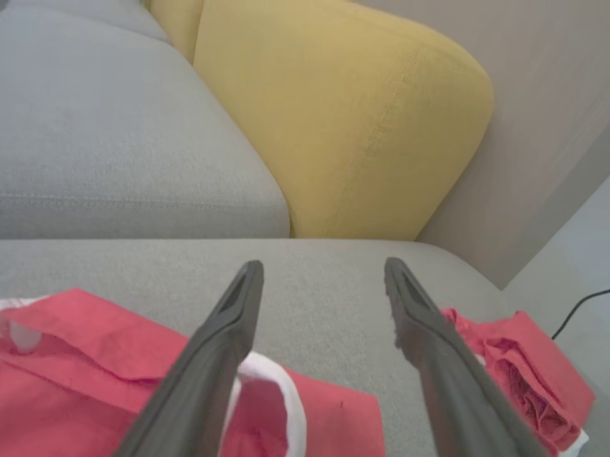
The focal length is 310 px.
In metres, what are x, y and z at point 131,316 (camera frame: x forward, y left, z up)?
(0.193, 0.106, -0.054)

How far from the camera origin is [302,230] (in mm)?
630

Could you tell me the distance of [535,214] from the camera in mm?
574

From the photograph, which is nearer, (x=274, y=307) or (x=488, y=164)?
(x=274, y=307)

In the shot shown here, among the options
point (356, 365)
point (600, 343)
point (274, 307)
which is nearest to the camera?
point (356, 365)

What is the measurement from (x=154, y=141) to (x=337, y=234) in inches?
13.85

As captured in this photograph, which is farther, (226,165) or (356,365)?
(226,165)

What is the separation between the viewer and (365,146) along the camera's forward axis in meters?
0.512

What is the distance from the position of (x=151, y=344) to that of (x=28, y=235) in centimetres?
30.8

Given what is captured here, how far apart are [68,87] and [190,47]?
0.913m

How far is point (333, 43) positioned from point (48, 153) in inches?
18.88

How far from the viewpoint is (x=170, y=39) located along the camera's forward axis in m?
1.502

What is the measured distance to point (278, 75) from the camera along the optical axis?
2.313ft

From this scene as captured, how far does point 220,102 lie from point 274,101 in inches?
13.73

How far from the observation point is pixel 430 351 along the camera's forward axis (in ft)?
0.231

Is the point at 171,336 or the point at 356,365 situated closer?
the point at 171,336

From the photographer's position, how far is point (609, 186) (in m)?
0.641

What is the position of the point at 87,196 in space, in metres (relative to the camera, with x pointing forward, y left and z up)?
(0.404, 0.274, 0.040)

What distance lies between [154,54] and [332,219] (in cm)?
83.6

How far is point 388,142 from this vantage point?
50.7 centimetres

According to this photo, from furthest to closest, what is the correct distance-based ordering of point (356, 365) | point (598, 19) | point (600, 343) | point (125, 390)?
point (600, 343), point (598, 19), point (356, 365), point (125, 390)

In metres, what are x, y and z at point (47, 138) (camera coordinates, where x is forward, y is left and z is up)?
(0.427, 0.344, 0.121)

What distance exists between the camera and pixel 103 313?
18.6cm
